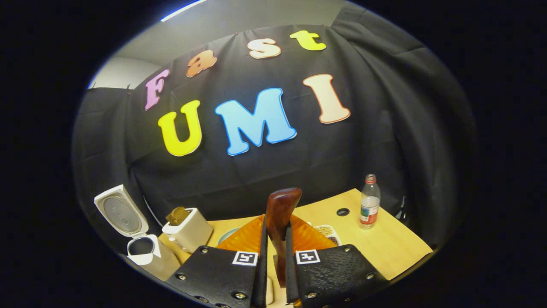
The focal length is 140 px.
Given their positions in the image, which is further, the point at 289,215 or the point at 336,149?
the point at 336,149

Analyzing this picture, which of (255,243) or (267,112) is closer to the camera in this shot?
(255,243)

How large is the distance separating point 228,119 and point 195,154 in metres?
0.275

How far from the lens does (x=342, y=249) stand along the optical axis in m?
0.059

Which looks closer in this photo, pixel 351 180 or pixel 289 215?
pixel 289 215

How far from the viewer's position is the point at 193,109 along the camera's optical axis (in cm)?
61.7

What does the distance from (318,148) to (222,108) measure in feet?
1.713

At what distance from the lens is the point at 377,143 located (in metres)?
0.555

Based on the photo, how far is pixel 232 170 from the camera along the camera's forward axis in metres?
0.657

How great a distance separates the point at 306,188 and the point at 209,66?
97.3cm

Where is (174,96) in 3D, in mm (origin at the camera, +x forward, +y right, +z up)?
(601, -616, 418)

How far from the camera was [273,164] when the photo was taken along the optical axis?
0.649m

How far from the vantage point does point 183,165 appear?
65.4cm

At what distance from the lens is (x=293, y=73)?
58.8cm

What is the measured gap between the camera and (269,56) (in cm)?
57.7

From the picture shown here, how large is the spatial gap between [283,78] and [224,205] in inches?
32.55

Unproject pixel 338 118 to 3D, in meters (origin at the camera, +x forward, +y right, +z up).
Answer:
(0.605, 0.316, 0.210)

